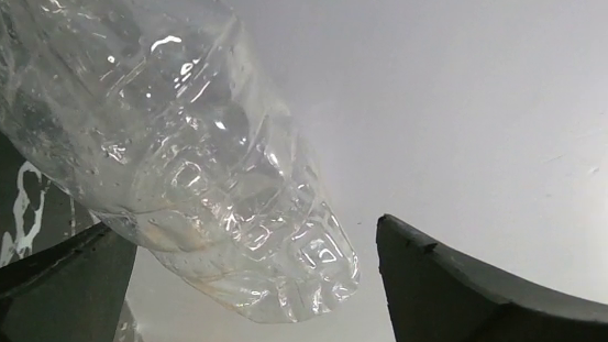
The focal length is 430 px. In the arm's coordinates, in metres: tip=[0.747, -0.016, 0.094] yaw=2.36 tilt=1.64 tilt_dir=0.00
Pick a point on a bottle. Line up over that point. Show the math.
Bottle: pixel (74, 28)
Spot straight below the gripper: (28, 223)
Offset right in the image ≈ 0.032 m
Offset up in the image ≈ -0.057 m, after correcting for the viewing angle (in raw pixels, the point is above the landing spot)
Image right, in the arm's axes = (cos(yaw), sin(yaw)) = (cos(2.36), sin(2.36)) = (-0.710, 0.704)
Image up, in the arm's axes = (-sin(yaw), cos(yaw)) = (-0.704, -0.710)
Move = offset right × image right + offset up × image up = 0.032 × (-0.710, 0.704) + (-0.057) × (-0.704, -0.710) = (0.017, 0.063) m
Target = tip + move = (0.747, -0.016) + (0.017, 0.063) = (0.764, 0.047) m
Length of the move = √(0.017² + 0.063²) = 0.065 m
Lined up before the move (within 0.02 m)? 0.065 ≥ 0.02, so no
